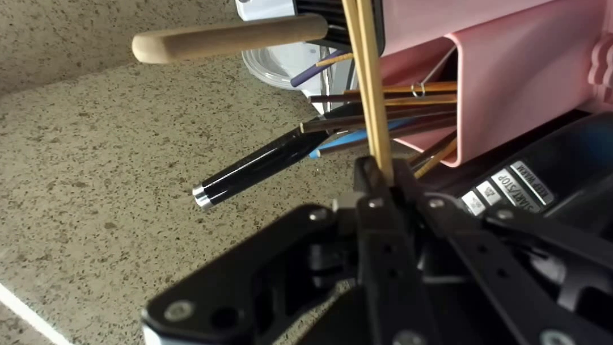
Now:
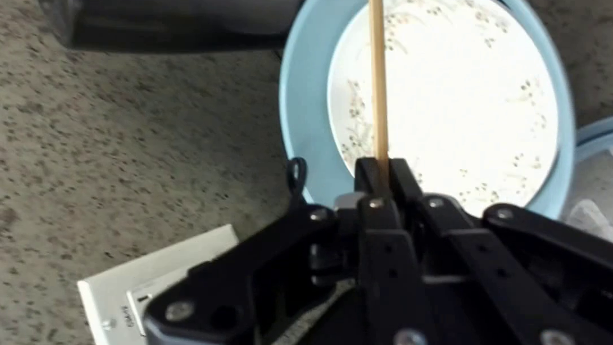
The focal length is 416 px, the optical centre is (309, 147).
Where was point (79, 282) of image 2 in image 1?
out of view
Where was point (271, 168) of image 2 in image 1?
out of view
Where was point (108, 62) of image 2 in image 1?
hidden
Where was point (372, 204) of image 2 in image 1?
on the gripper
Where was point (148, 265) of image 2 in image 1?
out of view
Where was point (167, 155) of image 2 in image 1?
out of view
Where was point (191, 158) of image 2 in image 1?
out of view
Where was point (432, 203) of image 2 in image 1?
on the gripper
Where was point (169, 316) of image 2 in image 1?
on the gripper
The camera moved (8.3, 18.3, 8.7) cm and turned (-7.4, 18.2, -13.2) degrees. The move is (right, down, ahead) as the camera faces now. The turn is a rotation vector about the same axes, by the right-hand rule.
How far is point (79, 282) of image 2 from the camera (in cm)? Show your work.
Match in image 1: out of view, so can't triangulate
Estimated depth ≈ 27.1 cm
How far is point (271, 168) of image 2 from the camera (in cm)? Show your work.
Match in image 1: out of view, so can't triangulate
Estimated depth ≈ 38.8 cm
